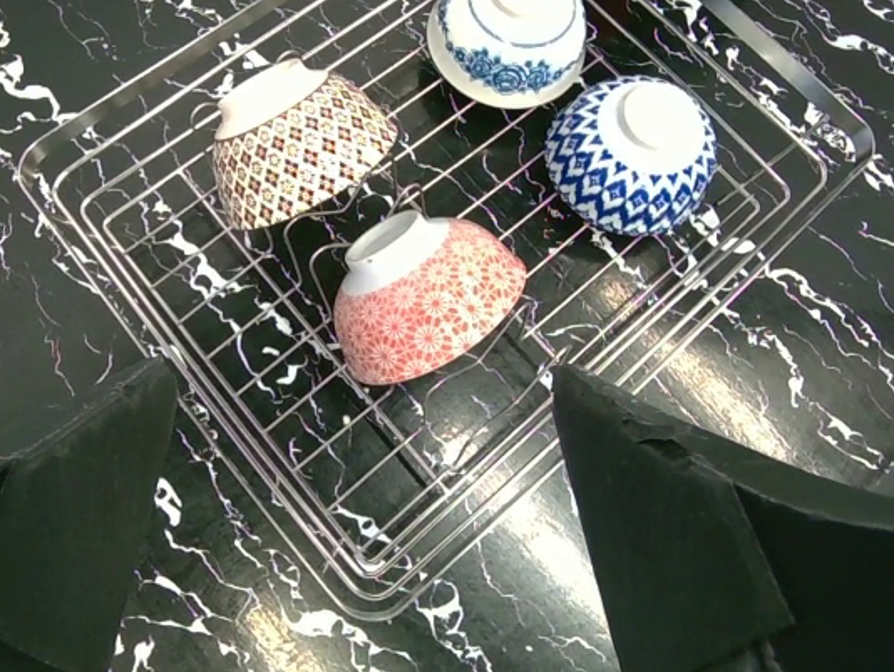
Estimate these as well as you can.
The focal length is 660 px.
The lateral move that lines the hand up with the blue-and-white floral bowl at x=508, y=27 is 8.9 cm to the right.
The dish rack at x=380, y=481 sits 28.5 cm from the gripper's fingertips.
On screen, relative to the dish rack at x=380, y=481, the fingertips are higher.
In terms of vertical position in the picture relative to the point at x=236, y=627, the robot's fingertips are further up.
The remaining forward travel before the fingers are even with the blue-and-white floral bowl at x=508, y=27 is 33.3 cm.
